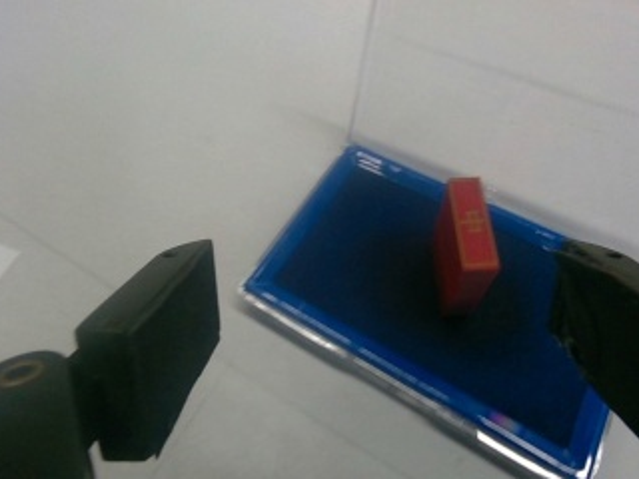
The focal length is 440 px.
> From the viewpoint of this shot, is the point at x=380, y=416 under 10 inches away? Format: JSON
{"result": true}
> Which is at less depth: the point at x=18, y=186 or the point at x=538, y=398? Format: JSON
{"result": "point at x=538, y=398"}
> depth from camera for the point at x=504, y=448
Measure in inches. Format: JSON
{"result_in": 5.4}
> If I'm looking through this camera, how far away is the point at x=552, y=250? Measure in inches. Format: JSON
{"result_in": 6.5}
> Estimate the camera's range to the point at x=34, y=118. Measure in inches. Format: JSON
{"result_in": 10.0}
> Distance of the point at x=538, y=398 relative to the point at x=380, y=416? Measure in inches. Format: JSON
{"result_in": 2.2}
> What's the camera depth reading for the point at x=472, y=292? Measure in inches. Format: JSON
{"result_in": 5.5}
